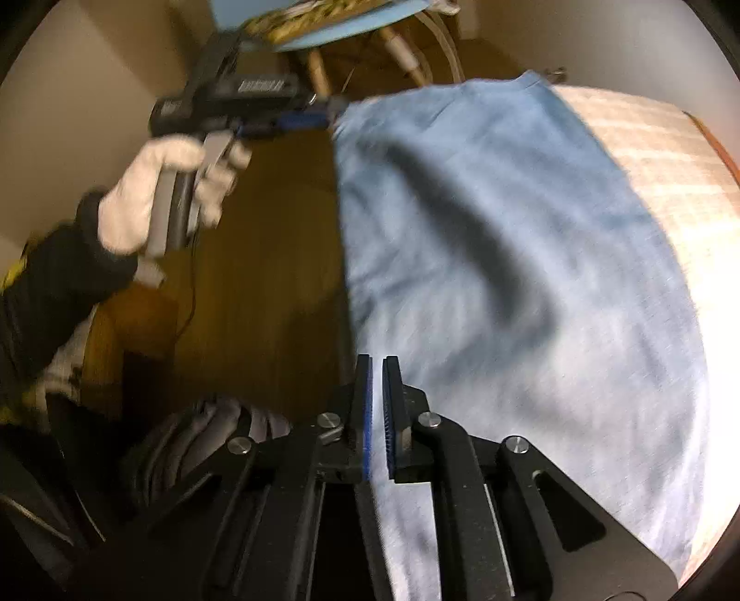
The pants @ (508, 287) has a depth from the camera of one hundred thirty-nine millimetres.
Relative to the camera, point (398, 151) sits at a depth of one hundred eighty-eight millimetres.
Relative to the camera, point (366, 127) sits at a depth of two hundred fourteen millimetres.
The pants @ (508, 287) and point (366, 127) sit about one hundred seventy-nine millimetres from each other.
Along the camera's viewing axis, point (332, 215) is seven hundred twenty-four millimetres out.
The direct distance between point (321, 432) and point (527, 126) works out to two hundred sixty millimetres.
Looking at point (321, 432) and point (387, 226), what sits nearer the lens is point (321, 432).
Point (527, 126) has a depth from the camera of one hundred eighty-one millimetres.
